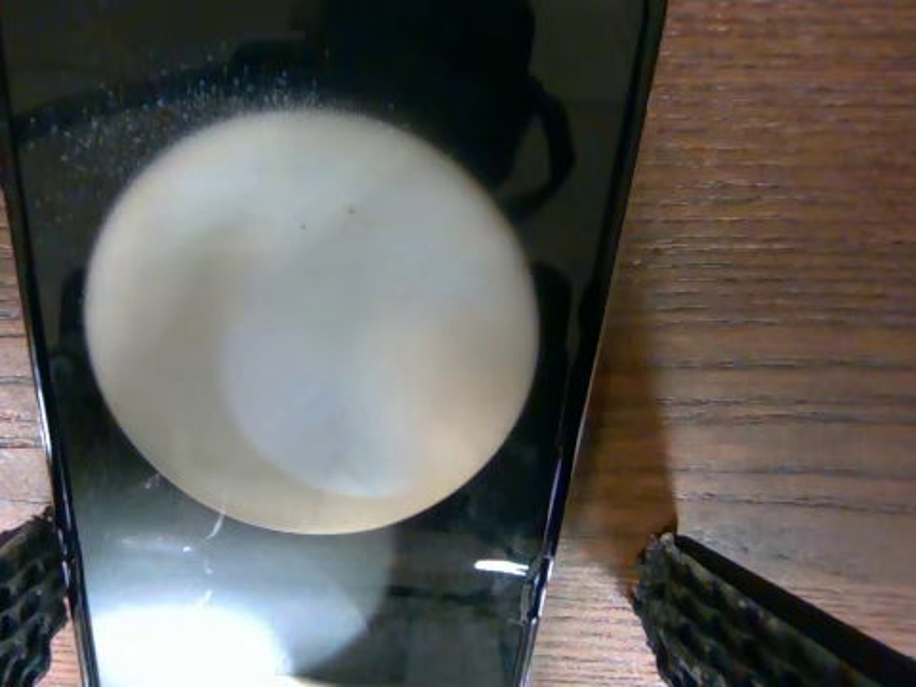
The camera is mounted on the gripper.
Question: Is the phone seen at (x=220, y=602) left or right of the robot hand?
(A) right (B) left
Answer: (B)

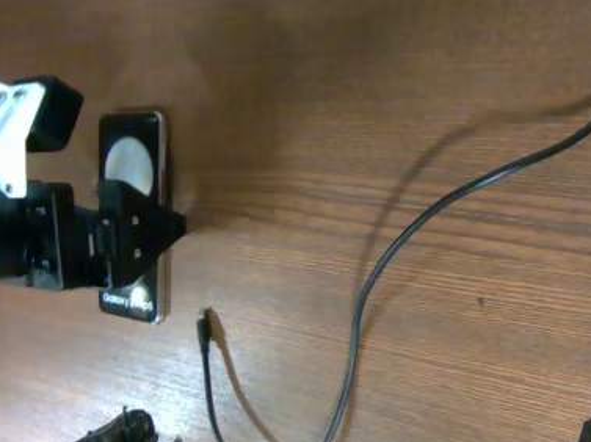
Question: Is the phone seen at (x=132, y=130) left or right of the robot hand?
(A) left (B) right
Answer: (A)

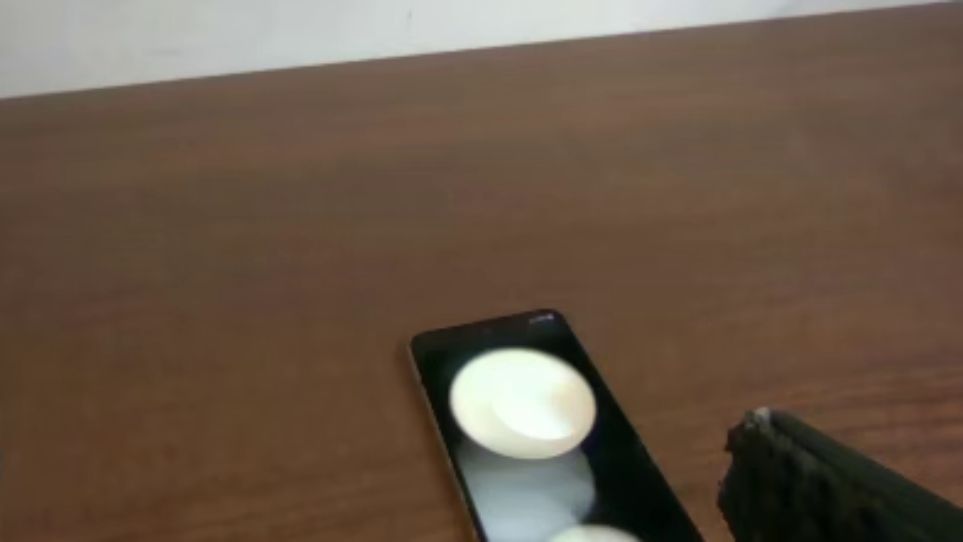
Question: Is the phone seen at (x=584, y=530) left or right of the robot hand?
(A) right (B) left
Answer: (A)

